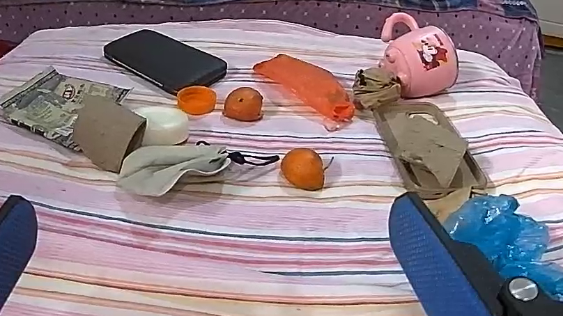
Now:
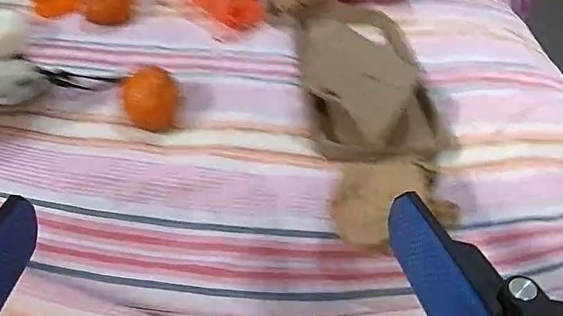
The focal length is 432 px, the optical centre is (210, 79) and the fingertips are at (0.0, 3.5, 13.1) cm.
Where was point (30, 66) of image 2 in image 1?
[215, 149]
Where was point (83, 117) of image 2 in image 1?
[255, 183]
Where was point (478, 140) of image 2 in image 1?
[506, 181]
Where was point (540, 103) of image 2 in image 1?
[544, 154]
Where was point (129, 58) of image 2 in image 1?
[269, 144]
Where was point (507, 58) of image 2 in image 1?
[520, 127]
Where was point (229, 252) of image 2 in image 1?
[375, 251]
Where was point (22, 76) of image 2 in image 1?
[213, 156]
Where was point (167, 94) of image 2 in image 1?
[318, 165]
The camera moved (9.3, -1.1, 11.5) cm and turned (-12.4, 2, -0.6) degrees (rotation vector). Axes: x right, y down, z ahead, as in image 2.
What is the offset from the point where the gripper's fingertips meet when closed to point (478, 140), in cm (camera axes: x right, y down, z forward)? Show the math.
Match in image 1: (506, 181)
Lens distortion: too large to triangulate
Depth ≈ 21.2 cm
Right of the camera ≈ 15.4 cm
Down from the camera ≈ 3.5 cm
From the fingertips = (right, down, depth) - fingertips = (15.4, 3.5, 21.2) - (0.0, 3.5, 13.1) = (15.4, 0.0, 8.1) cm
If I closed now, would that point be between the fingertips? no
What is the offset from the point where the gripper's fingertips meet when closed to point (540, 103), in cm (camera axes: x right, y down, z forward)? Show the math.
Match in image 1: (544, 154)
Lens distortion: too large to triangulate
Depth ≈ 23.1 cm
Right of the camera ≈ 22.6 cm
Down from the camera ≈ 1.7 cm
From the fingertips = (right, down, depth) - fingertips = (22.6, 1.7, 23.1) - (0.0, 3.5, 13.1) = (22.6, -1.8, 10.0) cm
If I closed now, would that point be between the fingertips? no
